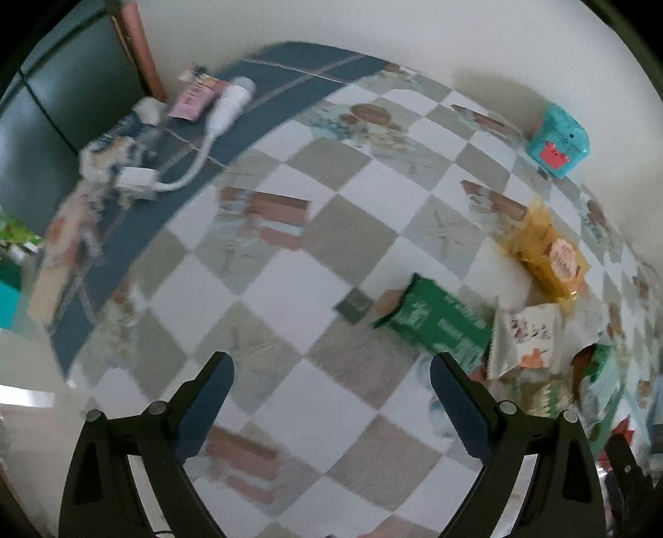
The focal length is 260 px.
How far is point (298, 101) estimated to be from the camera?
0.894 ft

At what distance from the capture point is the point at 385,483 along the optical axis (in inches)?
5.61

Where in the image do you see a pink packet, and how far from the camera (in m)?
[194,98], 0.246 m

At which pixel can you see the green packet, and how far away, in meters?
(434, 327), 0.155 meters

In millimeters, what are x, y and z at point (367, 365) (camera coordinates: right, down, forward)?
(26, 58, 173)

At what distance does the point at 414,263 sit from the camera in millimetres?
197

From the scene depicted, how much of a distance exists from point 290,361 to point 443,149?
273 mm

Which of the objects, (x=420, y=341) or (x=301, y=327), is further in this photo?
(x=301, y=327)

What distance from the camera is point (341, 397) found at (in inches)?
6.51

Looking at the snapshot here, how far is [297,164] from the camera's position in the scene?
0.231 meters

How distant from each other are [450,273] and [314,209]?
128mm

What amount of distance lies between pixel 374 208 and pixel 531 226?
0.488 ft

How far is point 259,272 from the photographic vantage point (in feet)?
0.640

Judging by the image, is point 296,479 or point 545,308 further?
point 545,308

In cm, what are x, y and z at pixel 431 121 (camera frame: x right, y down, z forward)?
(13.2, -21.2, 26.2)

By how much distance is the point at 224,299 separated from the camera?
0.188 metres

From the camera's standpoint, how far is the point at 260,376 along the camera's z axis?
0.170 meters

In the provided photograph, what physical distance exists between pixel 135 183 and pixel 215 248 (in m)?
0.128

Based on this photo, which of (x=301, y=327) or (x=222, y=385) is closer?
(x=222, y=385)
